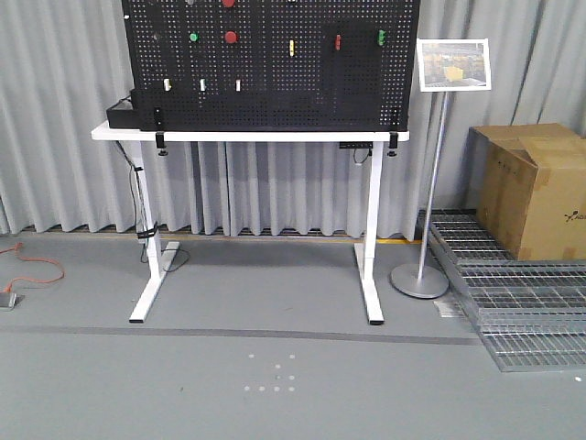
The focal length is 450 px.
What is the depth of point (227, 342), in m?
1.88
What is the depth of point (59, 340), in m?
1.87
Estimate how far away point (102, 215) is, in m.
2.72
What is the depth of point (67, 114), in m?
2.46
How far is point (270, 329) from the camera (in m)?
1.98
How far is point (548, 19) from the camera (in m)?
2.16
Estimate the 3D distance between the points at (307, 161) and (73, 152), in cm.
134.0
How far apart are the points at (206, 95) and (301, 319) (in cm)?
102.0
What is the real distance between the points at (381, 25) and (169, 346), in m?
1.50
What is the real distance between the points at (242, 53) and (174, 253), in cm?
128.8
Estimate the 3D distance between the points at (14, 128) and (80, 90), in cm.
42.6
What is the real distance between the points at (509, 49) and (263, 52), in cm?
137.7
